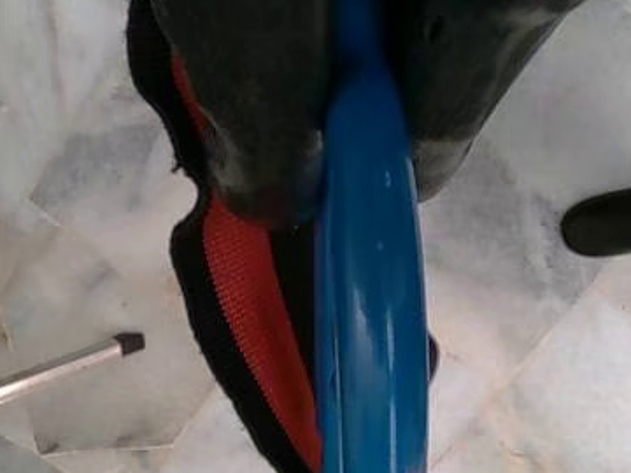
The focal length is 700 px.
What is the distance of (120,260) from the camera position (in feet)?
2.59

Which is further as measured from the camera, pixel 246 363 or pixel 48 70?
pixel 48 70

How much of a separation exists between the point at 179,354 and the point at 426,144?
761 millimetres

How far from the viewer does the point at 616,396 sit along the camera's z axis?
0.72 meters

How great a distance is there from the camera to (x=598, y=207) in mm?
664

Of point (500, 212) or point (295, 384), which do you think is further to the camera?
point (500, 212)

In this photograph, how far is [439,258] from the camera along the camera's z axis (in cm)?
70.0

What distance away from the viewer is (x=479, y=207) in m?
0.69

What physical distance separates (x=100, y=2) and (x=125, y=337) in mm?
365

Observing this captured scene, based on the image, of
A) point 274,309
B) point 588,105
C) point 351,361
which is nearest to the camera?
point 351,361

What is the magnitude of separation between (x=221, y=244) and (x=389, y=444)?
0.176 ft

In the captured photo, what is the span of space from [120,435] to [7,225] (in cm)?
28.2

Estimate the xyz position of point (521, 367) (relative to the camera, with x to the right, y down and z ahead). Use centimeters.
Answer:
(21.2, 13.5, 72.3)

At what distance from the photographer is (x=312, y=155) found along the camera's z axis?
71mm

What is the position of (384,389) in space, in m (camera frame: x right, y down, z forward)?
(0.007, 0.015, 0.067)

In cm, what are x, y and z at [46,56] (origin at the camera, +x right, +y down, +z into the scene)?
(-29.0, -19.4, 75.1)

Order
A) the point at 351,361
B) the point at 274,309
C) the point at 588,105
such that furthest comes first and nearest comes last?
the point at 588,105, the point at 274,309, the point at 351,361

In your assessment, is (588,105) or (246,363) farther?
(588,105)

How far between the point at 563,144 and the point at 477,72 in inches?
25.38

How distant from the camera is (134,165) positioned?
762 mm

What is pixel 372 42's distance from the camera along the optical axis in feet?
0.21

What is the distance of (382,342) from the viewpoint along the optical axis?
0.07 metres

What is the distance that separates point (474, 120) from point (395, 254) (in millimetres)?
17
